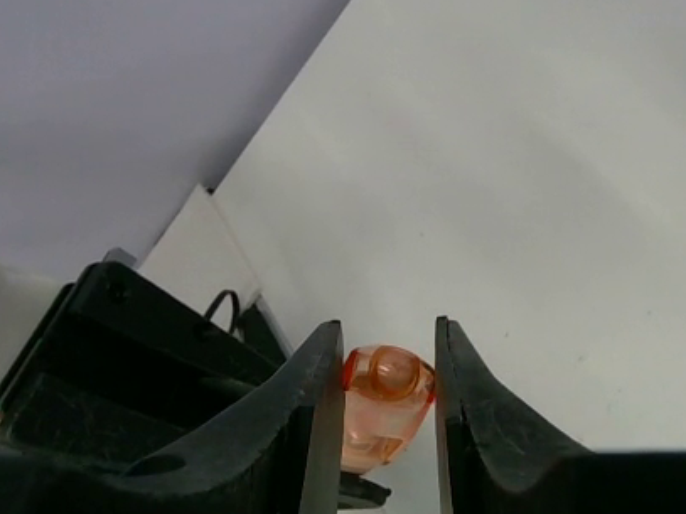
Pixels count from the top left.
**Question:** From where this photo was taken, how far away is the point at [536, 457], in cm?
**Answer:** 7.3 centimeters from the camera.

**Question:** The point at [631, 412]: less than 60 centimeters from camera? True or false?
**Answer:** True.

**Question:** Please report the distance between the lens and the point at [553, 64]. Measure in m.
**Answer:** About 0.481 meters from the camera.

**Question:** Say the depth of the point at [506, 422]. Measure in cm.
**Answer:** It's roughly 8.6 centimeters from the lens.

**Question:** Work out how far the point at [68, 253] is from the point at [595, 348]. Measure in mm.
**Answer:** They're about 580 millimeters apart.

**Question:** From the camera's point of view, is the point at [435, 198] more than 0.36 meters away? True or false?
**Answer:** True.

